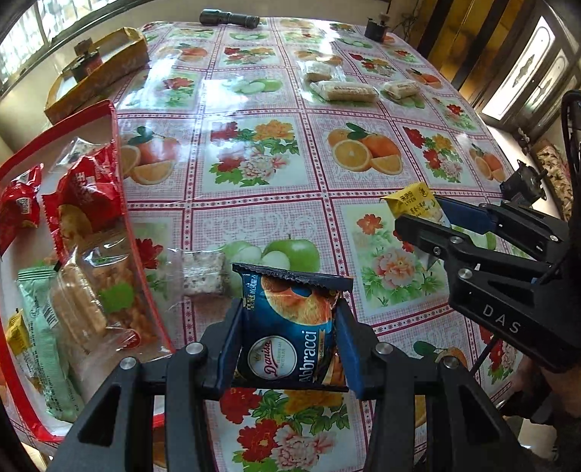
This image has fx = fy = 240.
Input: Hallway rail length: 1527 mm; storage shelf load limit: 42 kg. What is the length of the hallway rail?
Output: 1527 mm
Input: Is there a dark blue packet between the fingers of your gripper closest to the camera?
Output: Yes, a dark blue packet is between those gripper fingers.
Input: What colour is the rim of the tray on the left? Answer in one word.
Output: Red
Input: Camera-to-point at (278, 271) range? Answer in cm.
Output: 11.4 cm
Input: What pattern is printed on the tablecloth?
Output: It has a grid of squares printed with fruit and flowers.
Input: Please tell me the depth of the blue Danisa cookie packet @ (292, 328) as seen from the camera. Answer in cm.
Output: 10.4 cm
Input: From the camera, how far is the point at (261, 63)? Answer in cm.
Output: 29.6 cm
